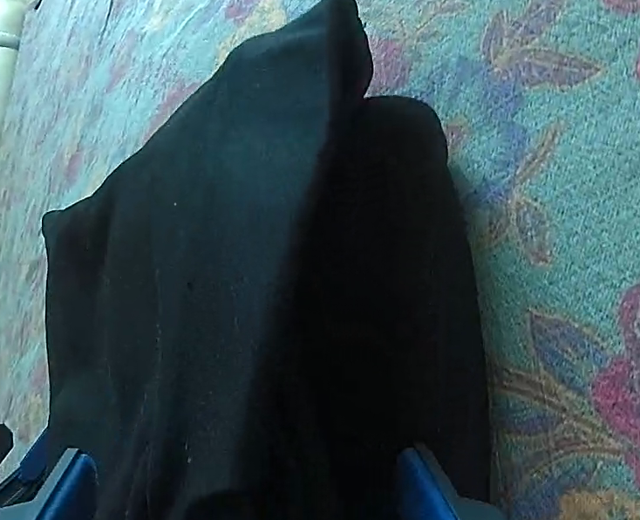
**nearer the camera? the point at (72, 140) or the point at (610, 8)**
The point at (610, 8), I think.

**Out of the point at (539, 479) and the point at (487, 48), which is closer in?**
The point at (539, 479) is in front.

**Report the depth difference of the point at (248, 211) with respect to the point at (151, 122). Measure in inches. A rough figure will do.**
Estimated -9 in.

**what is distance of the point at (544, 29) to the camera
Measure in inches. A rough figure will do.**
Looks like 5 in.

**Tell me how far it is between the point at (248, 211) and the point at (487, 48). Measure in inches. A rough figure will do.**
About 4 in.

